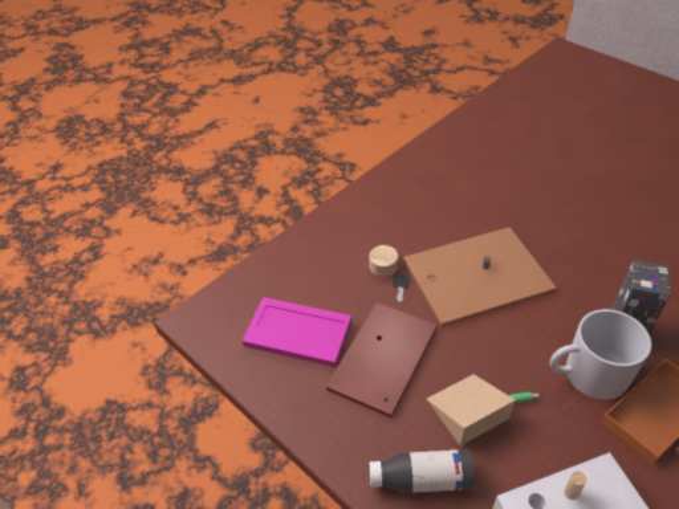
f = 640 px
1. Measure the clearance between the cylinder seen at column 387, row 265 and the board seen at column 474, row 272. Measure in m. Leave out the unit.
0.012
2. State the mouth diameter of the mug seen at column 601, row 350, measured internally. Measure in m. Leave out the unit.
0.086
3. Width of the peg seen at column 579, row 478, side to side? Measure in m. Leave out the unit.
0.017
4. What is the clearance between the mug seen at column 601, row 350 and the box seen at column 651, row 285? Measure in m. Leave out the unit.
0.015
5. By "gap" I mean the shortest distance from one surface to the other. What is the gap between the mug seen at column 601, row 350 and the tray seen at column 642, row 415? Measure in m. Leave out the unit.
0.006
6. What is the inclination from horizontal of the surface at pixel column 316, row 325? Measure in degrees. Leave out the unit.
1
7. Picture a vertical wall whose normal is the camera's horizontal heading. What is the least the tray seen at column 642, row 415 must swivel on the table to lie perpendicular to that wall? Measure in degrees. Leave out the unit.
54
